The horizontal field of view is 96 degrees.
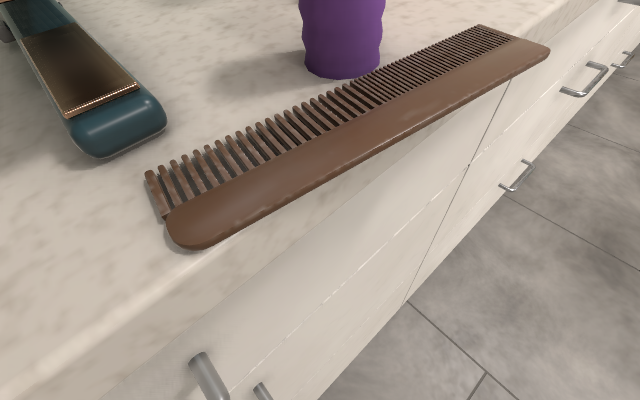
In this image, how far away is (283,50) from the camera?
15.5 centimetres

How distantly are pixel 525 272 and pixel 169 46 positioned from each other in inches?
44.16

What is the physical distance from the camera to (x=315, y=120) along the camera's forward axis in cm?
11.4

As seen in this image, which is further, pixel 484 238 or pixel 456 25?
pixel 484 238

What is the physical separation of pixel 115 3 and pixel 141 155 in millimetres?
193

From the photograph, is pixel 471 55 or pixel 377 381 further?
pixel 377 381

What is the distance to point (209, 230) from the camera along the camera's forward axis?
81mm

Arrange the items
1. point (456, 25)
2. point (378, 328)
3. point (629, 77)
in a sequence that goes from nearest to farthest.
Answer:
point (456, 25) < point (378, 328) < point (629, 77)

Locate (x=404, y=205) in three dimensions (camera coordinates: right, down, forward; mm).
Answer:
(76, 5, 260)

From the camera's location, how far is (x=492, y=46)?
13.6 cm

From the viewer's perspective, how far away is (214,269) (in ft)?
0.285

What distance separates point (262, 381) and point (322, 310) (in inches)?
3.38

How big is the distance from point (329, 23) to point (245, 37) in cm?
7.4

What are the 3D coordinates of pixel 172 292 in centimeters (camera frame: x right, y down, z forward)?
(-4.1, 2.6, 8.0)

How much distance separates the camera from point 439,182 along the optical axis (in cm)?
30.0

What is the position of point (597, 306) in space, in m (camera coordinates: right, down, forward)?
(0.824, 0.316, 0.858)

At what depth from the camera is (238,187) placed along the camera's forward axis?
9.1cm

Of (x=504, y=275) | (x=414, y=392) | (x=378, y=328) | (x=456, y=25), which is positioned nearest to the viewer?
(x=456, y=25)

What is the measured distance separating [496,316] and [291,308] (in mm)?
887

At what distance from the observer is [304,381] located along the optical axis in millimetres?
420

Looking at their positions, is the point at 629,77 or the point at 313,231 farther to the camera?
the point at 629,77

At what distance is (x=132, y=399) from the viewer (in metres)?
0.136
